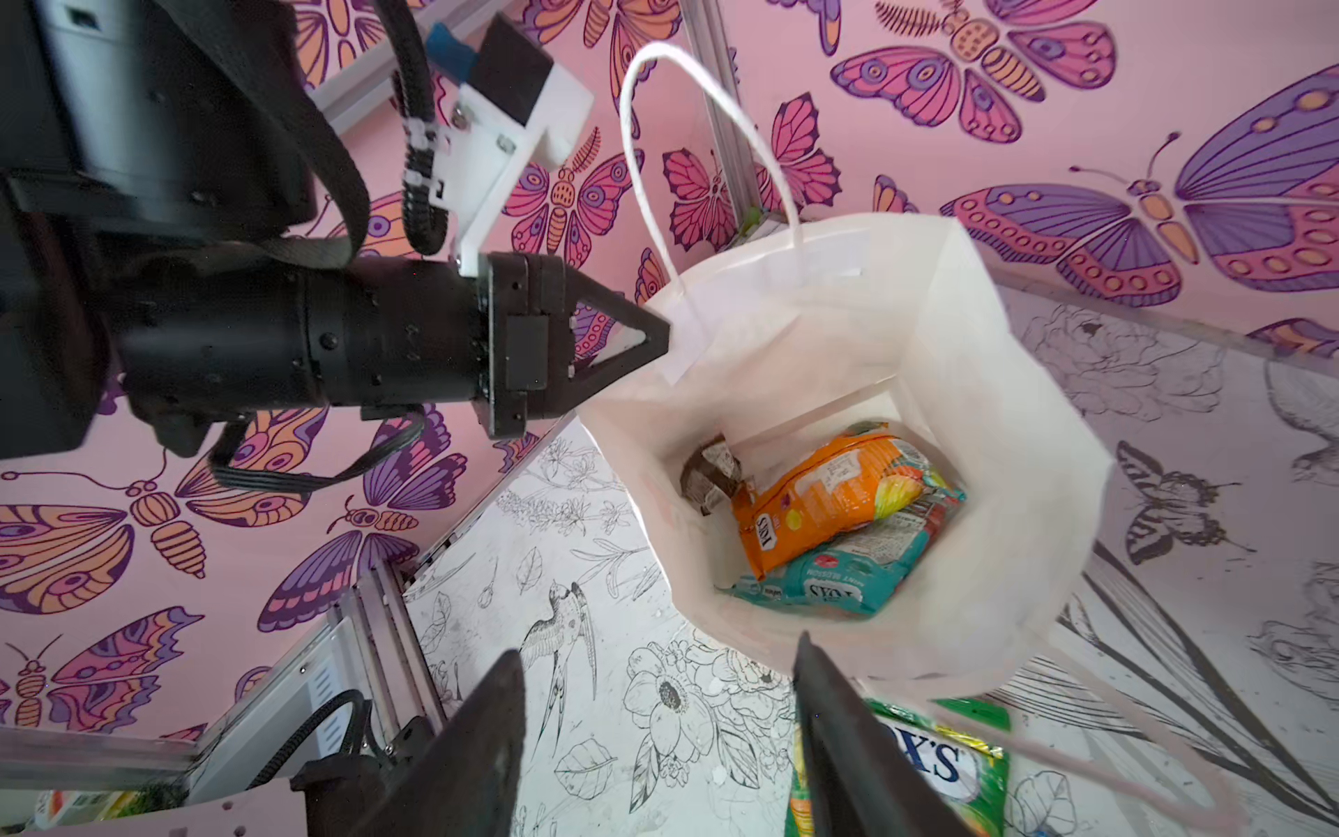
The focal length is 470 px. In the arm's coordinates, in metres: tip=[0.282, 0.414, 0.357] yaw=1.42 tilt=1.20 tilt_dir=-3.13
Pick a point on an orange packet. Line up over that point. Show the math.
Orange packet: pixel (818, 493)
Where the gripper would land: (832, 789)
Offset right in the picture ≈ 0.039 m (as if seen from straight overhead; perspective puts the point's pixel left of the landing spot)
Offset up in the picture ≈ 0.160 m
Picture right, in the arm's axes = (cos(yaw), sin(yaw)) = (cos(1.42), sin(1.42)) = (0.150, 0.989)
Picture up, in the arm's axes = (-sin(yaw), cos(yaw)) = (-0.989, 0.150)
Move = offset right · picture right + offset up · picture up = 0.039 · (0.150, 0.989) + 0.160 · (-0.989, 0.150) = (-0.152, 0.063) m
Target = tip + move = (0.282, 0.414) + (-0.152, 0.063) = (0.130, 0.477) m
Length of the move = √((-0.152)² + 0.063²) = 0.165 m
Lined up to begin with (within 0.02 m)? 0.165 ≥ 0.02, so no
